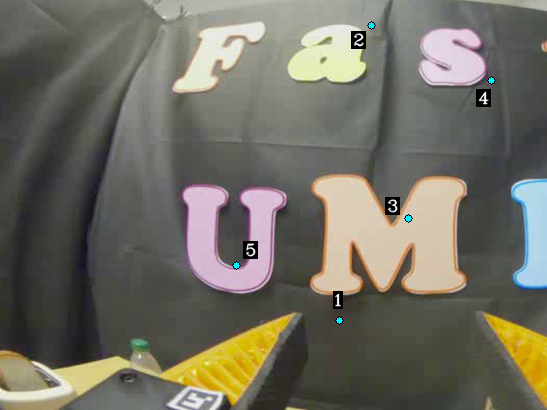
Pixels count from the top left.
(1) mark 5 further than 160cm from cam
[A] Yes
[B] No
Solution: [B]
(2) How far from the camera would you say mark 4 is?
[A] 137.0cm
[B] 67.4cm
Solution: [B]
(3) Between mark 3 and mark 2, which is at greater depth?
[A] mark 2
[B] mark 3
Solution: [A]
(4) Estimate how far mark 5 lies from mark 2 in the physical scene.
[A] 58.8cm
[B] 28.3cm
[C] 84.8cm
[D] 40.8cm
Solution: [C]
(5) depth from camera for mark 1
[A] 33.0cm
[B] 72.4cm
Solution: [B]
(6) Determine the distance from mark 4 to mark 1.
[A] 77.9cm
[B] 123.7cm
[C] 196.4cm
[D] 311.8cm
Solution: [A]
